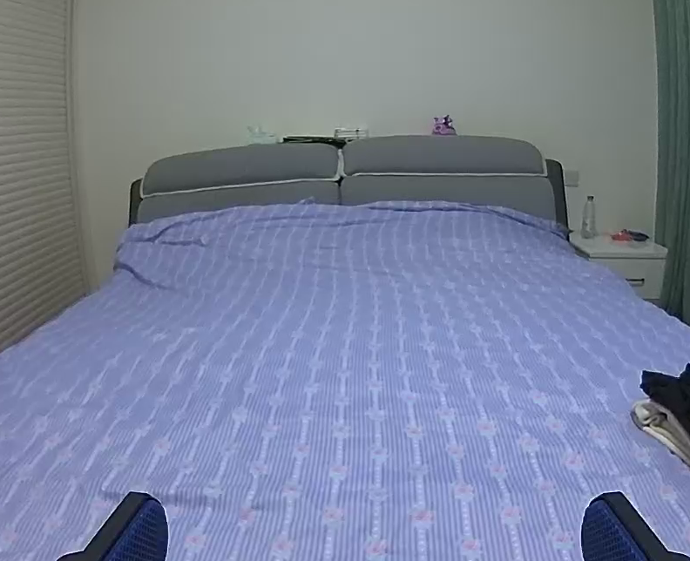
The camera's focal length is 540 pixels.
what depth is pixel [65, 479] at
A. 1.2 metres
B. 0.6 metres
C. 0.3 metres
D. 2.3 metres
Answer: B
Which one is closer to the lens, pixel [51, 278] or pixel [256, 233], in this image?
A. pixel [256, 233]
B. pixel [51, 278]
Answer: A
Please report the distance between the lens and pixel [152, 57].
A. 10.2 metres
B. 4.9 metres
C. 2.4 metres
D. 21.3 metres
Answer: C
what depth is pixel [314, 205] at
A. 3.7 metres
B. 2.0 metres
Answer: B
